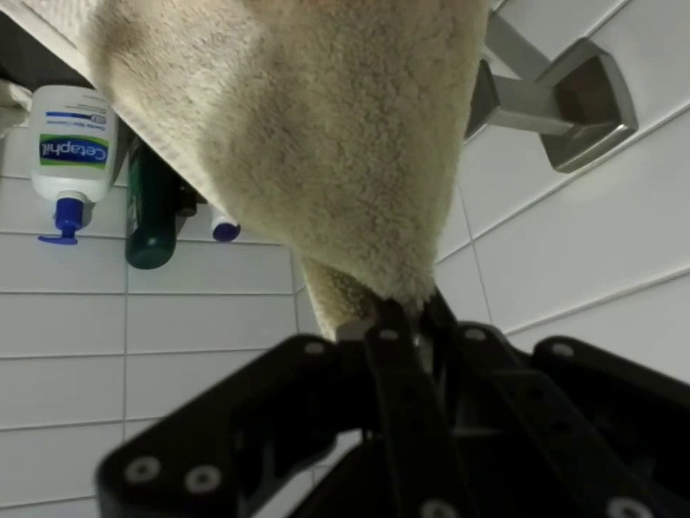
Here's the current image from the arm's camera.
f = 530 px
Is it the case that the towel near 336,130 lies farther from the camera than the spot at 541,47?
Nope
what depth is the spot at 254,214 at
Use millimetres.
157 millimetres
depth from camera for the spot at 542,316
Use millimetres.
342 millimetres
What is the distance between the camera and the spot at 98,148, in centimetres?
63.6 centimetres
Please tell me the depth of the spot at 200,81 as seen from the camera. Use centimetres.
15.8 centimetres
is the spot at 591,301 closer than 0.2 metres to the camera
Nope
